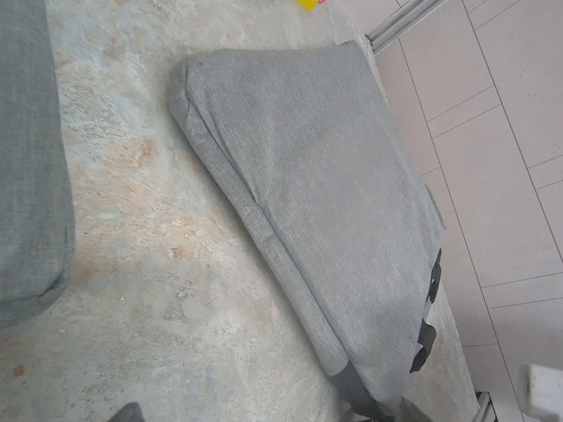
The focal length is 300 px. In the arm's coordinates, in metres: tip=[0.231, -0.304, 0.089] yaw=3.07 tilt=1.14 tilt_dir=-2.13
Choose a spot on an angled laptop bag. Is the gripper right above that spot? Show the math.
Angled laptop bag: pixel (320, 190)
Where the gripper would land: (156, 405)
Error right in the picture ≈ 0.103 m
Error up in the picture ≈ 0.151 m
Picture right, in the arm's axes = (cos(yaw), sin(yaw)) = (cos(3.07), sin(3.07)) = (-0.997, 0.072)
Picture up, in the arm's axes = (-sin(yaw), cos(yaw)) = (-0.072, -0.997)
Move = error right * picture right + error up * picture up = 0.103 * (-0.997, 0.072) + 0.151 * (-0.072, -0.997) = (-0.114, -0.143) m
Target = tip + move = (0.231, -0.304) + (-0.114, -0.143) = (0.117, -0.447) m
Distance to move = sqrt((-0.114)^2 + (-0.143)^2) = 0.183 m
Lined up (within 0.02 m)? 0.183 >= 0.02, so no
